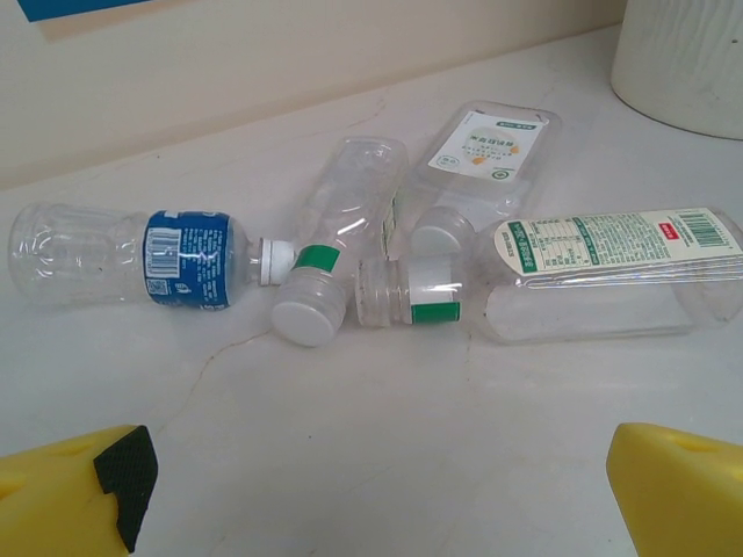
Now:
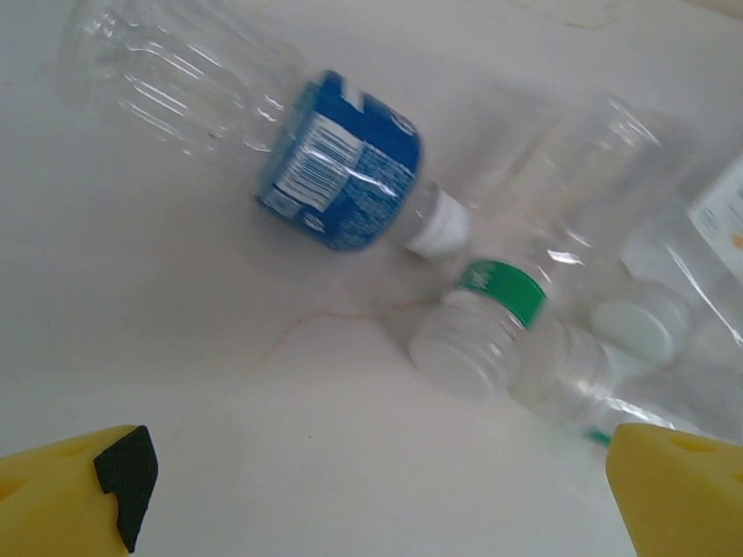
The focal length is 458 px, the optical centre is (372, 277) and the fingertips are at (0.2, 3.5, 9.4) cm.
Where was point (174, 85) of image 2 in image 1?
[68, 252]
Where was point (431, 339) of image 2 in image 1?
[274, 308]
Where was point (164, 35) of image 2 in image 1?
[54, 232]
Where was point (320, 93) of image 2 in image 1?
[150, 220]
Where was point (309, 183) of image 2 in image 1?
[160, 264]
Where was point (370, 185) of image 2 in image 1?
[198, 248]
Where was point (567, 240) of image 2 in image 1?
[346, 215]
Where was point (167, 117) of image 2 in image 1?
[71, 270]
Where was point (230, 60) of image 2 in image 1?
[93, 227]
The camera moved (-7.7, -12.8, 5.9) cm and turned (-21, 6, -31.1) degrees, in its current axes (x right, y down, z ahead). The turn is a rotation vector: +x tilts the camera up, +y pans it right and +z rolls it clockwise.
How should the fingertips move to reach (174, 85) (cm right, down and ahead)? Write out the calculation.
In image 1: (68, 252)
Lens distortion: small
Without the rotation = (68, 252) rotated by (21, -6, 31.1) degrees = (58, -151)
Parallax in y = -151 - 85 = -236 px
Pixels from centre = -151 - 277 = -428 px
Depth = (focal length · move down - pixels from centre · move ahead) / parallax = (458 · (-12.8) - (-428) · 5.9) / (-236) = (-5862.4 - (-2525.2)) / (-236) = -3337.2 / (-236) = 14.1 cm
Right of the camera = (x - centre x) · depth / focal length = (174 - 372) · 14.1 / 458 = -6.1 cm
Down from the camera = (y - centre y) · depth / focal length = (85 - 277) · 14.1 / 458 = -5.9 cm
From the fingertips = (right, down, depth) - fingertips = (-6.1, -5.9, 14.1) - (0.2, 3.5, 9.4) = (-6.3, -9.4, 4.7) cm
Between the fingers? no
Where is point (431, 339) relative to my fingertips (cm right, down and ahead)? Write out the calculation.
In image 1: (274, 308)
Lens distortion: small
Without the rotation = (274, 308) rotated by (21, -6, 31.1) degrees = (262, 67)
Parallax in y = 67 - 339 = -272 px
Pixels from centre = 67 - 277 = -210 px
Depth = (focal length · move down - pixels from centre · move ahead) / parallax = (458 · (-12.8) - (-210) · 5.9) / (-272) = (-5862.4 - (-1239)) / (-272) = -4623.4 / (-272) = 17.0 cm
Right of the camera = (x - centre x) · depth / focal length = (431 - 372) · 17.0 / 458 = 2.2 cm
Down from the camera = (y - centre y) · depth / focal length = (339 - 277) · 17.0 / 458 = 2.3 cm
From the fingertips = (right, down, depth) - fingertips = (2.2, 2.3, 17.0) - (0.2, 3.5, 9.4) = (2.0, -1.2, 7.6) cm
Between the fingers? no
